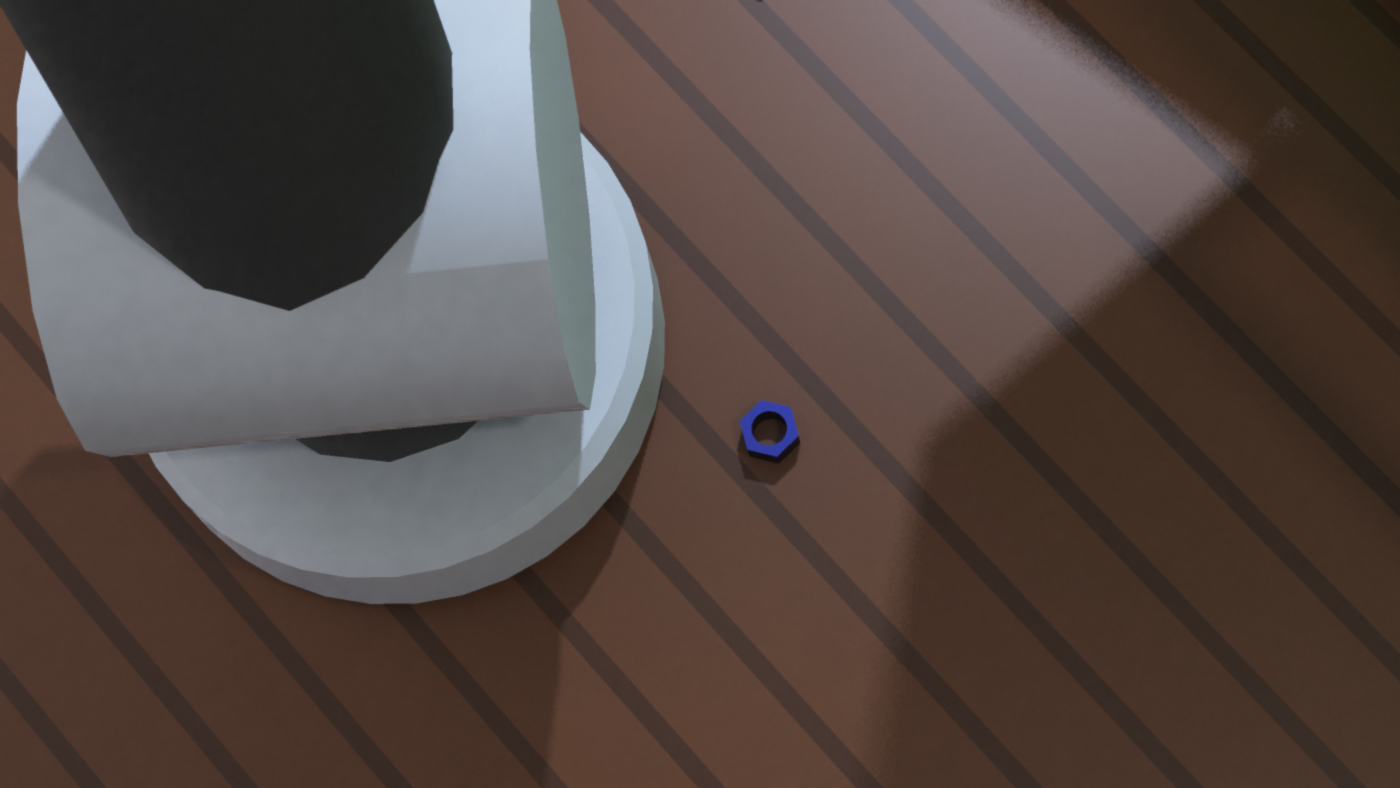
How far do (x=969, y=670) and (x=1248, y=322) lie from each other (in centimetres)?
10.9

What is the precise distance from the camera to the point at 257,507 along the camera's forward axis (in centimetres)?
78.2

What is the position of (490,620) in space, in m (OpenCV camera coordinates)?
(-0.051, 0.055, 0.805)

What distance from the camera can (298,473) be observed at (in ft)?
2.570

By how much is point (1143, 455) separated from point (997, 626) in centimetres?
5.5

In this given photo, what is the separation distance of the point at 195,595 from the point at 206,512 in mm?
36

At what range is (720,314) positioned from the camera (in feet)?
2.697

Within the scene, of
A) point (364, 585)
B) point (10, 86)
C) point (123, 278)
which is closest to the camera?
point (123, 278)

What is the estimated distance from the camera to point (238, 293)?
0.681 metres

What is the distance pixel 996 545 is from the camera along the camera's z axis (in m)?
0.799

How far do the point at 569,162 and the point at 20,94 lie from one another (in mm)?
122

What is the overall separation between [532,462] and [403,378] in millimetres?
87

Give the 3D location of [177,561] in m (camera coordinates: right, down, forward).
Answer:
(-0.128, 0.041, 0.817)

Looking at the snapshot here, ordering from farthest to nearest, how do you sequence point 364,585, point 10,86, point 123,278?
1. point 10,86
2. point 364,585
3. point 123,278

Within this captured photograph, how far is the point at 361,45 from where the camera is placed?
0.617 metres

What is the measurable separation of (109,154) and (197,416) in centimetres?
8.5

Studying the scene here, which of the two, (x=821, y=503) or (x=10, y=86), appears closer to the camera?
(x=821, y=503)

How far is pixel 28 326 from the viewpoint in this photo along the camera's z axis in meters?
0.838

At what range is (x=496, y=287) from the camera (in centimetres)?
68.2

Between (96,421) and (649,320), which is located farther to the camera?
(649,320)

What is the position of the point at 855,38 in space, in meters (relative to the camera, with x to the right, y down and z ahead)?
(0.039, -0.089, 0.840)

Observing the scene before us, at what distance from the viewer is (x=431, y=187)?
2.221ft
